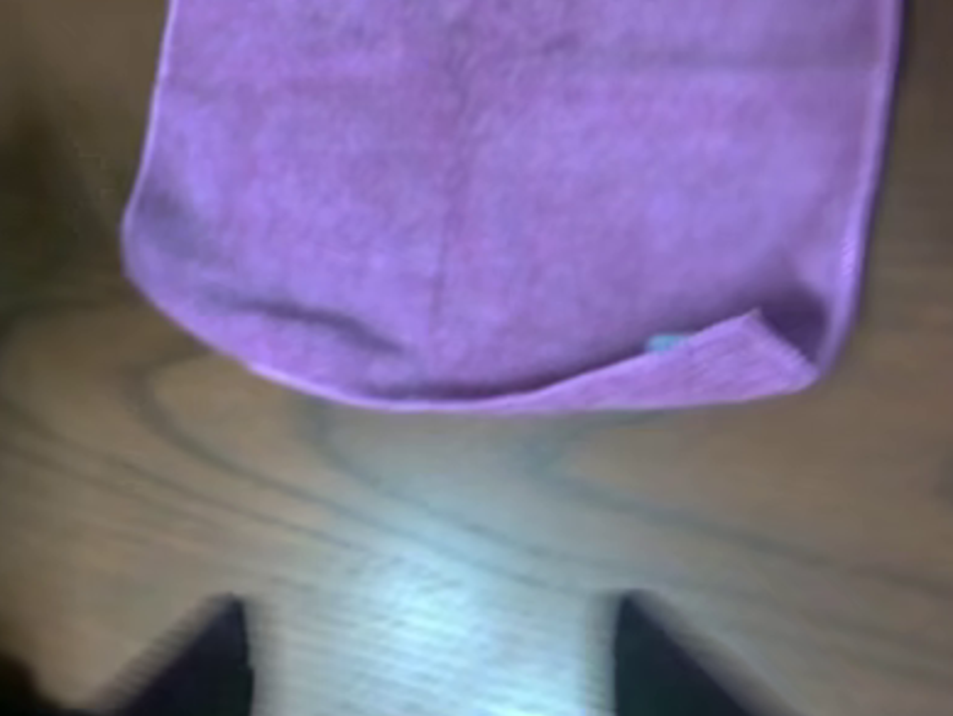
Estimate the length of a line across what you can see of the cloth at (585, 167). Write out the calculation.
Actual size: about 29.7 cm
Opposite edges: (143, 167), (878, 167)
Apparent size = 878 - 143 = 735 px
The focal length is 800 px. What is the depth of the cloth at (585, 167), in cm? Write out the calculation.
Distance from the camera = focal length * actual size / apparent size = 800 * 29.7 / 735 = 32.3 cm
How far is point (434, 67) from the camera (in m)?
0.31
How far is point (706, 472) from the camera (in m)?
0.27
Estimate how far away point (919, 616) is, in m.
0.25
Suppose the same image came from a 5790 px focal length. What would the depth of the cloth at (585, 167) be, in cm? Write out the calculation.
Distance from the camera = focal length * actual size / apparent size = 5790 * 29.7 / 735 = 234.0 cm
